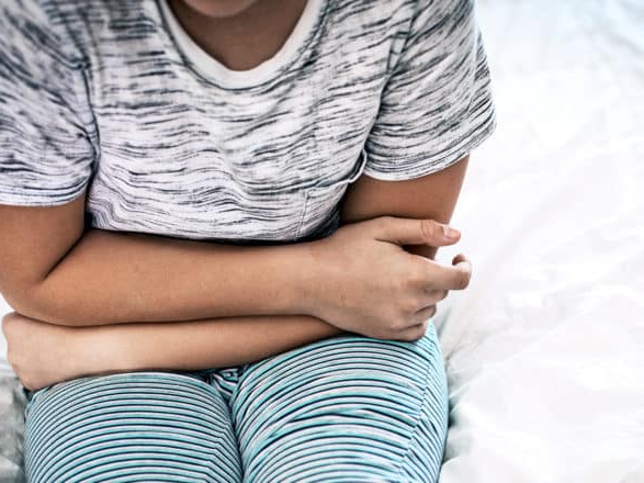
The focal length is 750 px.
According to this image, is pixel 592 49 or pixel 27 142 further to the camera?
pixel 592 49

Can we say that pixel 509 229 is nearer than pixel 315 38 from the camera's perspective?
No

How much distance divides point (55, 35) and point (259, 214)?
238mm

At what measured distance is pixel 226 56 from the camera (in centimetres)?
60

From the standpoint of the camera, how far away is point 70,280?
0.70 m

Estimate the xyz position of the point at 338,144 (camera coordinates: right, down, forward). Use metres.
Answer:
(0.01, -0.08, 0.65)

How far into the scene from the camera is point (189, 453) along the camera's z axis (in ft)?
2.16

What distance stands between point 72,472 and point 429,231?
1.24 feet

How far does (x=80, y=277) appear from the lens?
70 cm

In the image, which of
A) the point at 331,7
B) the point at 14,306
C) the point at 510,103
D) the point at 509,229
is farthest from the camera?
the point at 510,103

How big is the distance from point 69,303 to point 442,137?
1.24ft

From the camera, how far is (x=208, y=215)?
70 centimetres

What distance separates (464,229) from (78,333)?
490 millimetres

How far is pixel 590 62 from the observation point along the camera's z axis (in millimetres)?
1170

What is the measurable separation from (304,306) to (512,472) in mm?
243

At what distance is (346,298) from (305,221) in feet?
0.28

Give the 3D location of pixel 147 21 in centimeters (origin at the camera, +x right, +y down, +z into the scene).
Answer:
(-13, -16, 56)

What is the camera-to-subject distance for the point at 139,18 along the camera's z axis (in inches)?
21.9

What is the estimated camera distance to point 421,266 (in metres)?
0.70

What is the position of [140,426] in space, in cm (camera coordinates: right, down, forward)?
(-16, 16, 67)

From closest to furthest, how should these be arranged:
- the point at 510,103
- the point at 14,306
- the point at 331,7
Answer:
the point at 331,7 → the point at 14,306 → the point at 510,103

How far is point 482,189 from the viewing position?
1024 mm
